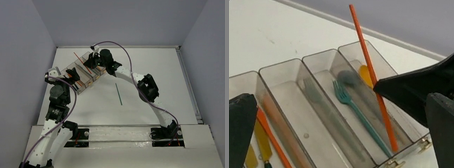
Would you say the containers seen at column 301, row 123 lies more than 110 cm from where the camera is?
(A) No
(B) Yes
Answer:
(A)
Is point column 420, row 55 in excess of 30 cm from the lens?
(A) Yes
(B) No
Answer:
(A)
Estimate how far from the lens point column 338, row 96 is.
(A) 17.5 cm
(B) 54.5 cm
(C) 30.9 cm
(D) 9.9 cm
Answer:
(B)
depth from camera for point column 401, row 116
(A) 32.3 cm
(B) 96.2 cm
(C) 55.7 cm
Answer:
(C)
